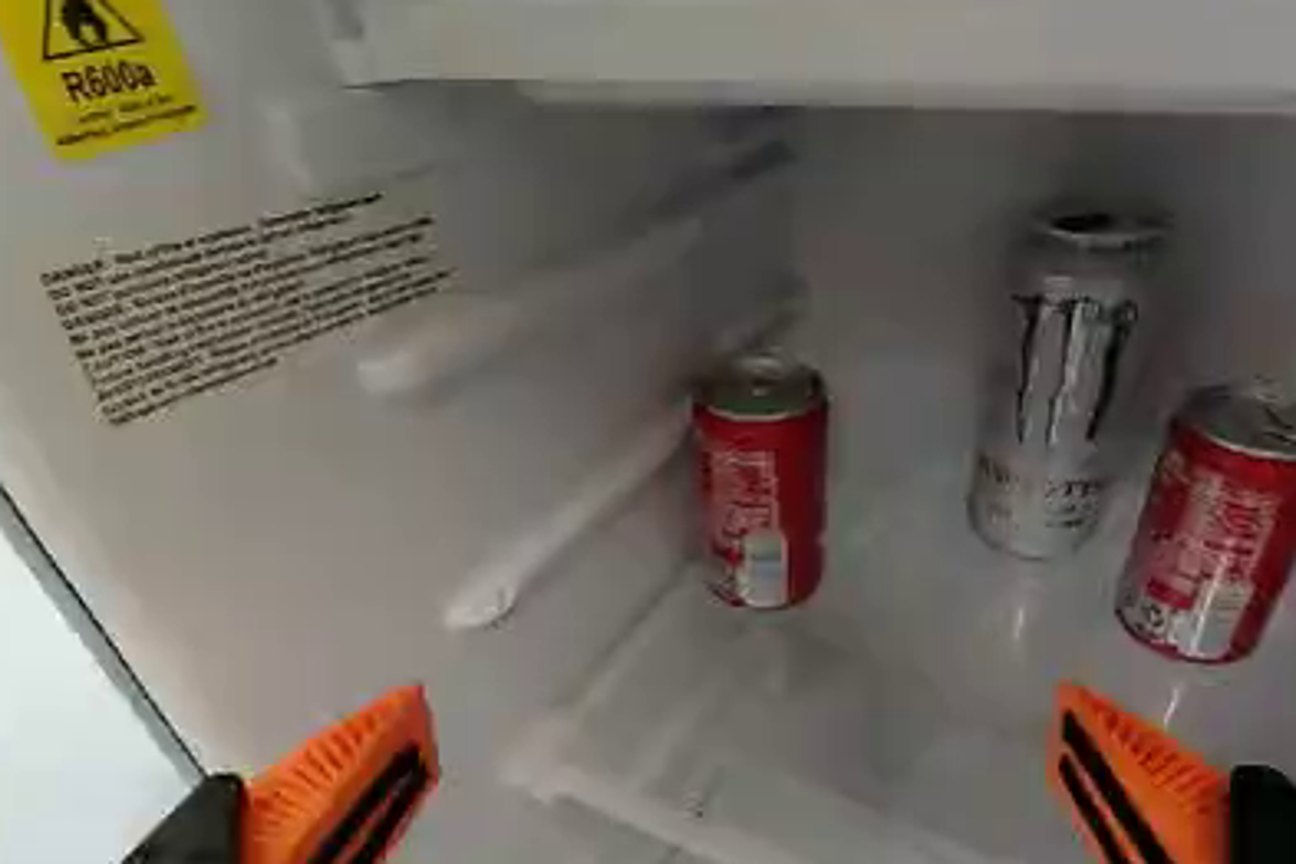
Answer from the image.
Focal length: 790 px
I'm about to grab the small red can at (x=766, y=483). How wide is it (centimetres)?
5.4 centimetres
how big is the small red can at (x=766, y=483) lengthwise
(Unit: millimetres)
111 millimetres
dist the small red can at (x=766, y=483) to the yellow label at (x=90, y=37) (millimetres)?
234 millimetres
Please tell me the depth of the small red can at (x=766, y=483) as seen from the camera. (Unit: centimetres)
32.1 centimetres
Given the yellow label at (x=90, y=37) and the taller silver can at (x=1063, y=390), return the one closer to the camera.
the yellow label
